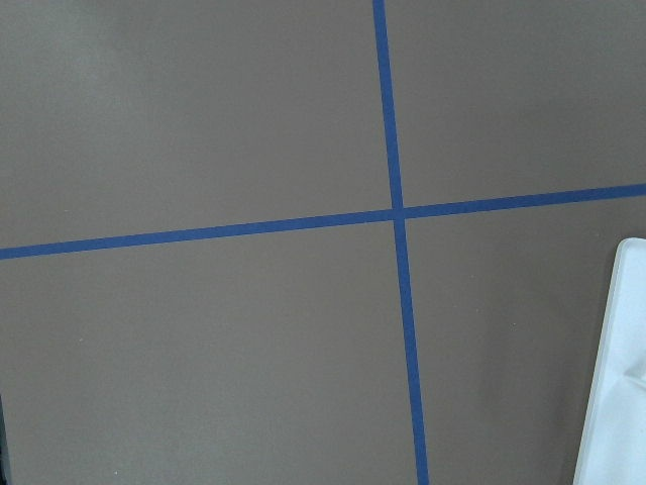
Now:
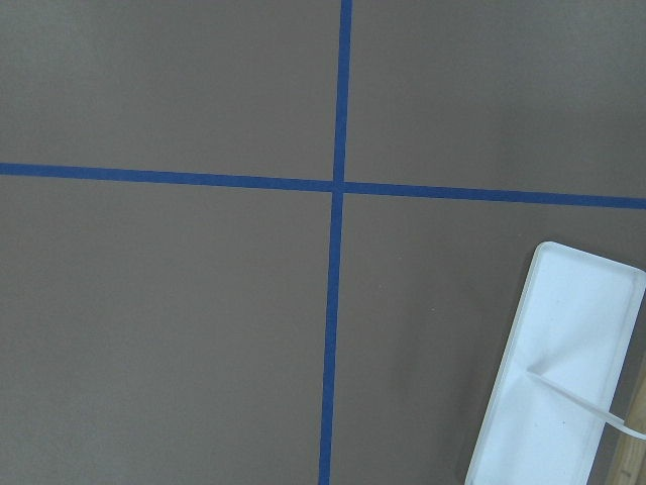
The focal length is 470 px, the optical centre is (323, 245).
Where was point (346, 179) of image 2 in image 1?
[405, 205]
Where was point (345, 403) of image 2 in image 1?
[436, 427]
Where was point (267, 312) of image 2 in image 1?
[346, 346]
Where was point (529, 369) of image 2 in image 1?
[626, 373]
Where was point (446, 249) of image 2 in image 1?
[519, 260]
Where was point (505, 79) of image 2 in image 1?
[559, 74]
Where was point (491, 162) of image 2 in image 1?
[555, 164]
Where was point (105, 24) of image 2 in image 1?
[155, 95]
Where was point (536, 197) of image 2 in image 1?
[610, 193]
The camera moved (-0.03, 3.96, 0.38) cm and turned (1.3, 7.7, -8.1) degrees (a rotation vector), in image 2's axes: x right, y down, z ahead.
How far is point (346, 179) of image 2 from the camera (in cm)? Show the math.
Match in image 1: (405, 205)
Lens distortion: small
Without the rotation = (405, 205) rotated by (-1.3, -7.7, 8.1) degrees = (345, 224)
Shift in y = 224 - 179 = 45 px
Pixels from centre = 224 - 245 = -21 px
Depth = (focal length * move down - pixels from centre * move ahead) / shift = (470 * 3.96 - (-21) * 0.38) / 45 = (1861.2 - (-7.98)) / 45 = 1869.18 / 45 = 41.5 cm
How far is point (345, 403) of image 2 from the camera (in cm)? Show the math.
Match in image 1: (436, 427)
Lens distortion: small
Without the rotation = (436, 427) rotated by (-1.3, -7.7, 8.1) degrees = (345, 445)
Shift in y = 445 - 403 = 42 px
Pixels from centre = 445 - 245 = 200 px
Depth = (focal length * move down - pixels from centre * move ahead) / shift = (470 * 3.96 - 200 * 0.38) / 42 = (1861.2 - 76) / 42 = 1785.2 / 42 = 42.5 cm
